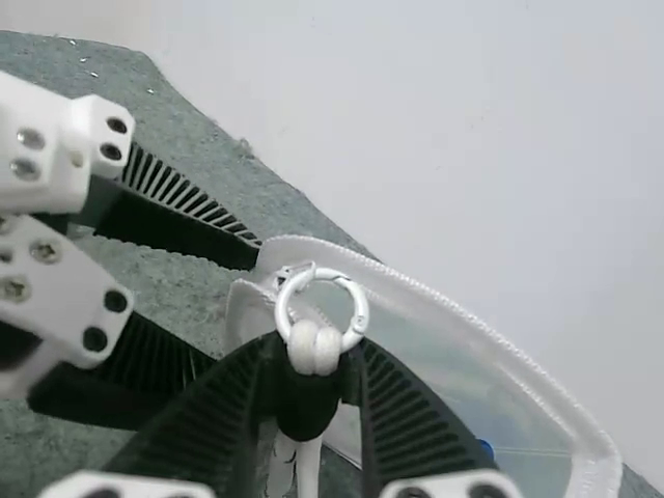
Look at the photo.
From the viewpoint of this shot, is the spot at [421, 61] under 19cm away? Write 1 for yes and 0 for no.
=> 0
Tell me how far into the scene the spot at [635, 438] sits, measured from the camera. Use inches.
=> 16.8in
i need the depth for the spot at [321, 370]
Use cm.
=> 11.7cm
